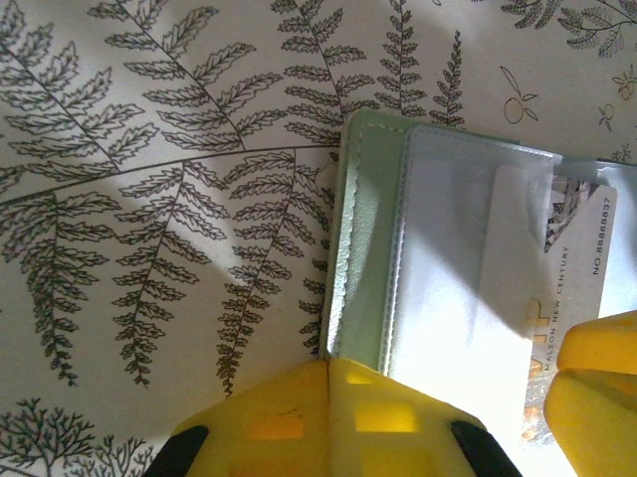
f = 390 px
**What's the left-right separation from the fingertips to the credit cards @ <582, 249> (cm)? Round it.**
8 cm right

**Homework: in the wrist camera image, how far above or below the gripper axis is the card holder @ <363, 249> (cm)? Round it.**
3 cm up

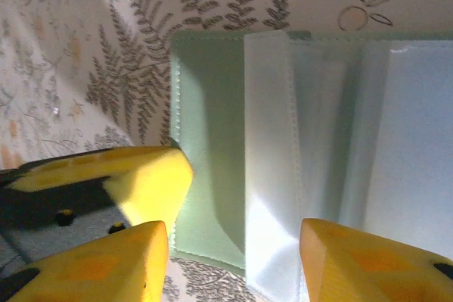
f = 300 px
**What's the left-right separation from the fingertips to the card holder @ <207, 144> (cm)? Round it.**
1 cm left

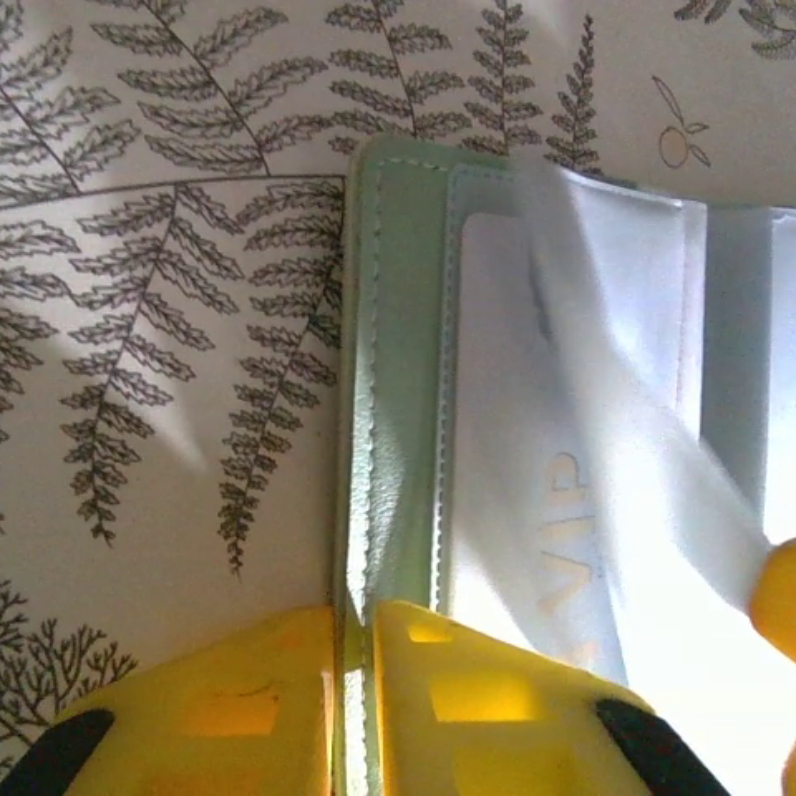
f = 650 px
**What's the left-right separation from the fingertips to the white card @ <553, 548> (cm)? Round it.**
3 cm right

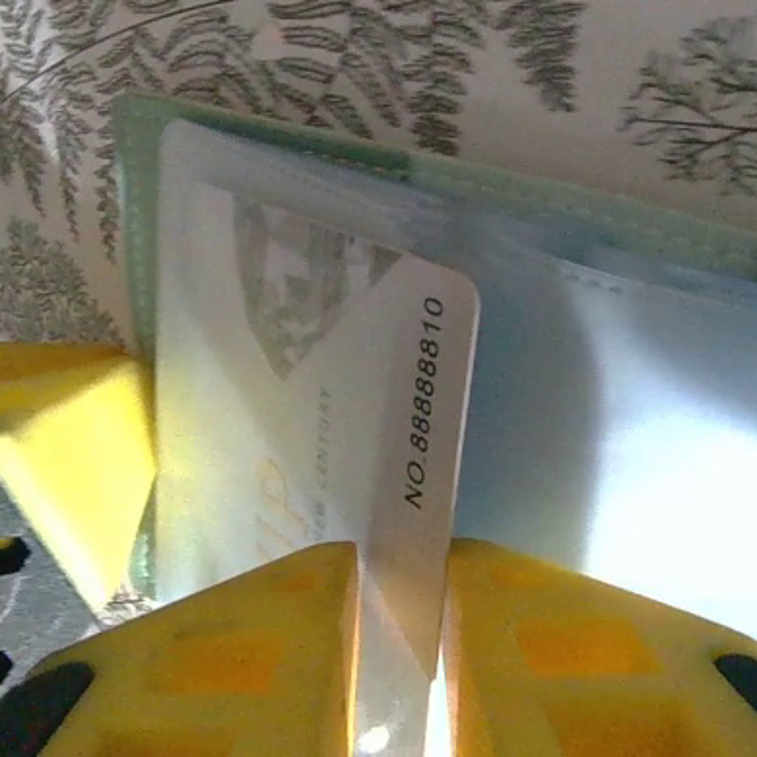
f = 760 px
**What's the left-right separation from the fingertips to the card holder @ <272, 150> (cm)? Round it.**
2 cm left

